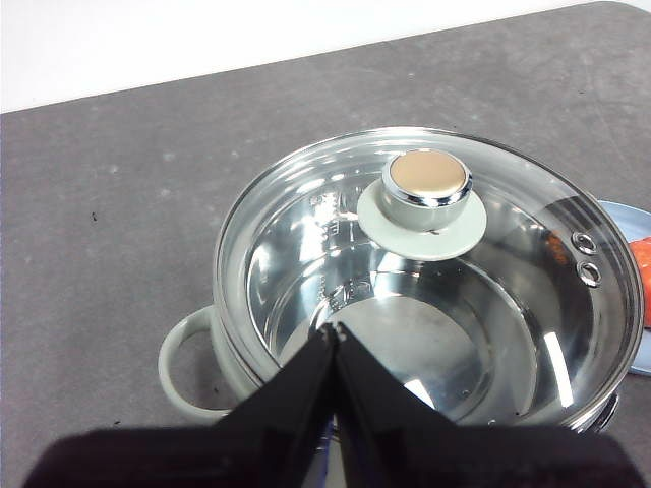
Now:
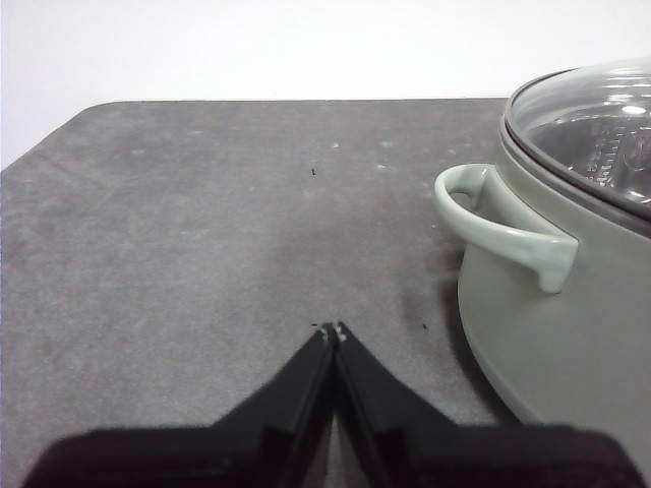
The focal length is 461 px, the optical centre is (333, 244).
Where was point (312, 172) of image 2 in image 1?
[93, 217]
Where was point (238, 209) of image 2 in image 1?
[18, 295]
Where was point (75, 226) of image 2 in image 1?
out of view
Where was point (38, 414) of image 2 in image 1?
out of view
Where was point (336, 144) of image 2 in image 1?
[114, 168]
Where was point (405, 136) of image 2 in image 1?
[187, 140]
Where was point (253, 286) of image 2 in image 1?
[51, 395]
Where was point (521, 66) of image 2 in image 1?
[291, 27]
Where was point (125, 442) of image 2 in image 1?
on the gripper
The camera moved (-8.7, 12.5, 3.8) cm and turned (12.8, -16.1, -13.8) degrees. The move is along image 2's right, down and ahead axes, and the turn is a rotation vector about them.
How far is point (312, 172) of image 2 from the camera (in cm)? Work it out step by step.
In image 1: (93, 217)
Lens distortion: small
With the camera's turn undone = (93, 217) rotated by (-12.8, 16.1, 13.8) degrees = (239, 281)
Disparity in y = 281 - 172 = 109 px
Pixels from centre = 281 - 244 = 37 px
Depth = (focal length * move down - pixels from centre * move ahead) / disparity = (461 * 12.5 - 37 * 3.8) / 109 = (5762.5 - 140.6) / 109 = 5621.9 / 109 = 51.6 cm
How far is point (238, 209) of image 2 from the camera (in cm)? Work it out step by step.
In image 1: (18, 295)
Lens distortion: small
With the camera's turn undone = (18, 295) rotated by (-12.8, 16.1, 13.8) degrees = (160, 333)
Disparity in y = 333 - 209 = 124 px
Pixels from centre = 333 - 244 = 89 px
Depth = (focal length * move down - pixels from centre * move ahead) / disparity = (461 * 12.5 - 89 * 3.8) / 124 = (5762.5 - 338.2) / 124 = 5424.3 / 124 = 43.7 cm
